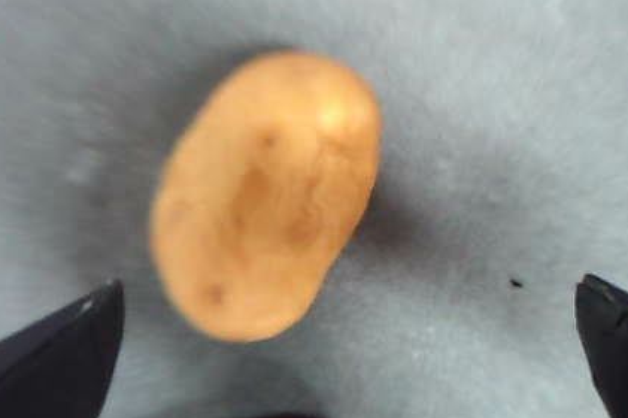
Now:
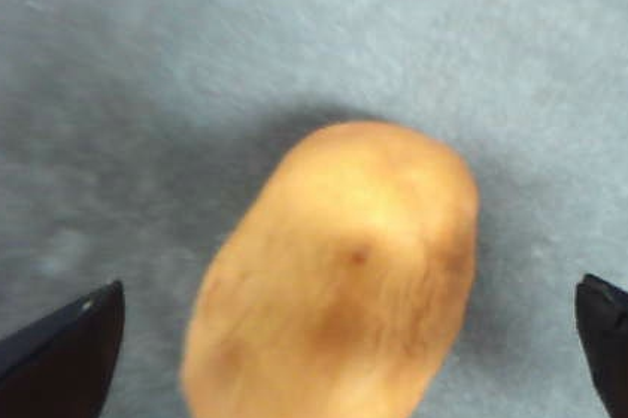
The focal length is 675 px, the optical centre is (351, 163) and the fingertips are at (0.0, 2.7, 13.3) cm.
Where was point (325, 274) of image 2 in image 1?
[243, 153]
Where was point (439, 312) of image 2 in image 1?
[330, 185]
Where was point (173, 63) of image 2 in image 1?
[172, 22]
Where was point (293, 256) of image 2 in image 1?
[221, 141]
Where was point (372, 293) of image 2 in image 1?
[275, 165]
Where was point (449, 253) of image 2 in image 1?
[340, 142]
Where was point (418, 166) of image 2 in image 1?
[320, 78]
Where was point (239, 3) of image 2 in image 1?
out of view
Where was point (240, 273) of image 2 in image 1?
[187, 156]
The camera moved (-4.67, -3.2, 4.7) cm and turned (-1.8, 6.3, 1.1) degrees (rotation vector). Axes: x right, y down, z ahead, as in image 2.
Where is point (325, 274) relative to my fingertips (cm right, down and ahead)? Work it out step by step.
Same point in image 1: (243, 153)
Lens distortion: small
Without the rotation = (243, 153) rotated by (1.8, -6.3, -1.1) degrees = (165, 134)
Shift in x = 165 - 325 = -160 px
Pixels from centre = 165 - 351 = -186 px
Depth = (focal length · move right - pixels from centre · move ahead) / shift = (675 · (-4.67) - (-186) · 4.7) / (-160) = (-3152.25 - (-874.2)) / (-160) = -2278.05 / (-160) = 14.2 cm
Right of the camera = (x - centre x) · depth / focal length = (325 - 351) · 14.2 / 675 = -0.5 cm
Down from the camera = (y - centre y) · depth / focal length = (274 - 163) · 14.2 / 675 = 2.3 cm
Offset = (right, down, depth) - fingertips = (-0.5, 2.3, 14.2) - (0.0, 2.7, 13.3) = (-0.5, -0.4, 0.9) cm
Would the fingertips close on that exact spot? maybe
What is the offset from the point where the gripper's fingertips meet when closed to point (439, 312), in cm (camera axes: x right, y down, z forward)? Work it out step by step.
Same point in image 1: (330, 185)
Lens distortion: small
Without the rotation = (330, 185) rotated by (1.8, -6.3, -1.1) degrees = (255, 165)
Shift in x = 255 - 439 = -184 px
Pixels from centre = 255 - 351 = -96 px
Depth = (focal length · move right - pixels from centre · move ahead) / shift = (675 · (-4.67) - (-96) · 4.7) / (-184) = (-3152.25 - (-451.2)) / (-184) = -2701.05 / (-184) = 14.7 cm
Right of the camera = (x - centre x) · depth / focal length = (439 - 351) · 14.7 / 675 = 1.9 cm
Down from the camera = (y - centre y) · depth / focal length = (312 - 163) · 14.7 / 675 = 3.2 cm
Offset = (right, down, depth) - fingertips = (1.9, 3.2, 14.7) - (0.0, 2.7, 13.3) = (1.9, 0.5, 1.4) cm
Would the fingertips close on that exact spot? maybe
